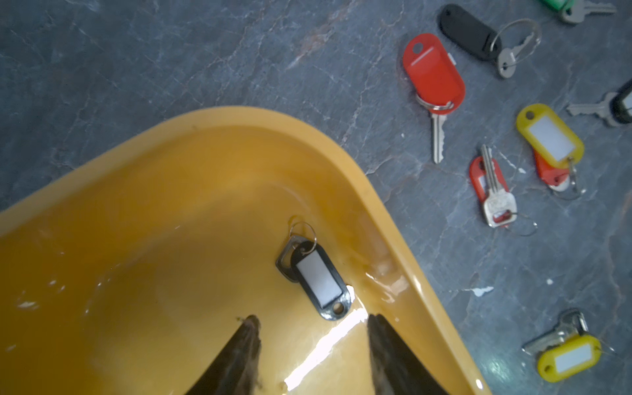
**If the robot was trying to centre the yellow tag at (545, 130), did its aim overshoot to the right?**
no

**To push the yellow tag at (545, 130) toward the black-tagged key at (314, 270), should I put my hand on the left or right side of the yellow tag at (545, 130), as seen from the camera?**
right

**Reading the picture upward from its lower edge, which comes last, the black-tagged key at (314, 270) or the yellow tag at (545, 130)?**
the yellow tag

